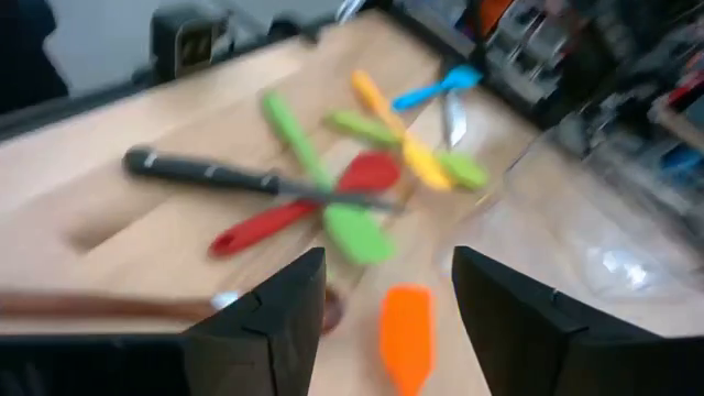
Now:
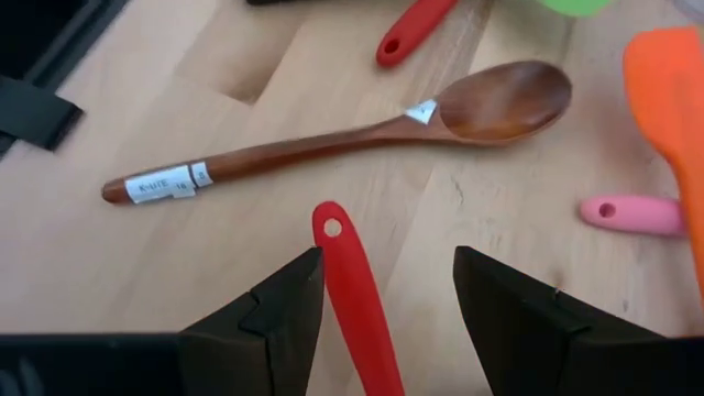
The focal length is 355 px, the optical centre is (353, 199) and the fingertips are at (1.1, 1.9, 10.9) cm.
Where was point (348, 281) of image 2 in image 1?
out of view
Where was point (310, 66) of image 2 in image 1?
[154, 236]
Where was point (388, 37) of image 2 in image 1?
[226, 233]
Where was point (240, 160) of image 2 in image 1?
[33, 301]
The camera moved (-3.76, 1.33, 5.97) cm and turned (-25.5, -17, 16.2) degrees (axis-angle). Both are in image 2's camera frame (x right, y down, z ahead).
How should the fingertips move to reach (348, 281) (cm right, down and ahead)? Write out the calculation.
Match in image 1: out of view, so can't triangulate
Estimated depth ~ 13.4 cm
Right of the camera = (x - centre x) * depth / focal length = (348 - 353) * 13.4 / 355 = -0.2 cm
Down from the camera = (y - centre y) * depth / focal length = (281 - 199) * 13.4 / 355 = 3.1 cm
Offset = (right, down, depth) - fingertips = (-0.2, 3.1, 13.4) - (1.1, 1.9, 10.9) = (-1.3, 1.2, 2.5) cm
Is that point where the fingertips would close? no
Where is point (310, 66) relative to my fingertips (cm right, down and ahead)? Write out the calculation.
Match in image 1: (154, 236)
Lens distortion: small
Without the rotation = (154, 236) rotated by (25.5, 17, -16.2) degrees = (268, 116)
Parallax in y = 116 - 66 = 50 px
Pixels from centre = 116 - 199 = -83 px
Depth = (focal length * move down - pixels from centre * move ahead) / parallax = (355 * 1.33 - (-83) * 5.97) / 50 = (472.15 - (-495.51)) / 50 = 967.66 / 50 = 19.4 cm
Right of the camera = (x - centre x) * depth / focal length = (310 - 353) * 19.4 / 355 = -2.3 cm
Down from the camera = (y - centre y) * depth / focal length = (66 - 199) * 19.4 / 355 = -7.3 cm
Offset = (right, down, depth) - fingertips = (-2.3, -7.3, 19.4) - (1.1, 1.9, 10.9) = (-3.4, -9.2, 8.5) cm
Is that point where the fingertips would close? no
